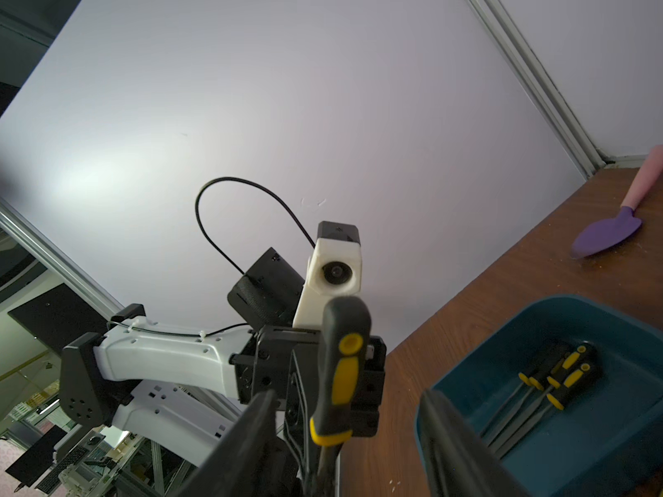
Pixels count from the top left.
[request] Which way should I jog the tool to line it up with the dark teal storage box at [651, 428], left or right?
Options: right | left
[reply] right
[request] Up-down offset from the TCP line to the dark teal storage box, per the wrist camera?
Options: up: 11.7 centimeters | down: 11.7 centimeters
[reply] down: 11.7 centimeters
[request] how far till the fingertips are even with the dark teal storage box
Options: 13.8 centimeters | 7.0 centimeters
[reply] 7.0 centimeters
